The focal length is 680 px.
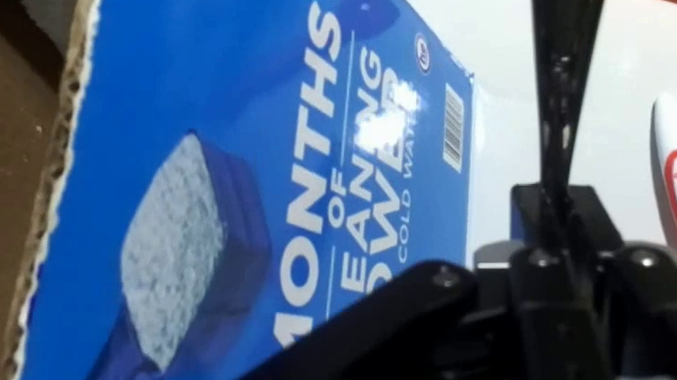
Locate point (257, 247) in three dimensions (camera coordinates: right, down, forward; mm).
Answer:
(-22, 16, 194)

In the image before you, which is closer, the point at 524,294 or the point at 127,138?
the point at 524,294

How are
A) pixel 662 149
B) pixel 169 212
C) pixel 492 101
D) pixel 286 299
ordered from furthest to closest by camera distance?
pixel 492 101 > pixel 662 149 > pixel 286 299 > pixel 169 212

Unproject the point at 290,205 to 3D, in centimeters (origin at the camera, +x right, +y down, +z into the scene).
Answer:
(-1.4, 0.4, 20.7)

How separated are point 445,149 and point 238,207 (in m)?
0.16

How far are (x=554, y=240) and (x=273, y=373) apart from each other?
6.4 centimetres

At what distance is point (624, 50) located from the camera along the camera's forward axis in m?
0.34

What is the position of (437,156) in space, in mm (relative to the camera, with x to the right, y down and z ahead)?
(46, -16, 313)

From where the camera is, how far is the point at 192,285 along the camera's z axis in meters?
0.17

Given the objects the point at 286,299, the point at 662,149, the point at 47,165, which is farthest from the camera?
the point at 662,149

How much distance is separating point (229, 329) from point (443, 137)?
171 millimetres

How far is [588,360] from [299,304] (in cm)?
12.9

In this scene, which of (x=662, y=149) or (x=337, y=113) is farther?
(x=662, y=149)

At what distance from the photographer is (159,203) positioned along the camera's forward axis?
163mm

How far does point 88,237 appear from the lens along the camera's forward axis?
0.15m

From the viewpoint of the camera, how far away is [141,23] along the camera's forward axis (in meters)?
0.16

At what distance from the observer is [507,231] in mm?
341

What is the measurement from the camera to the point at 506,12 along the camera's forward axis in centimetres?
37.3

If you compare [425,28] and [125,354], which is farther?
[425,28]

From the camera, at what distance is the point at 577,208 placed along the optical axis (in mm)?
149

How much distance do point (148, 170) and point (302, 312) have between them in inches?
2.89

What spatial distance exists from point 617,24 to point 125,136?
0.916ft

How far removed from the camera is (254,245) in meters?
0.19
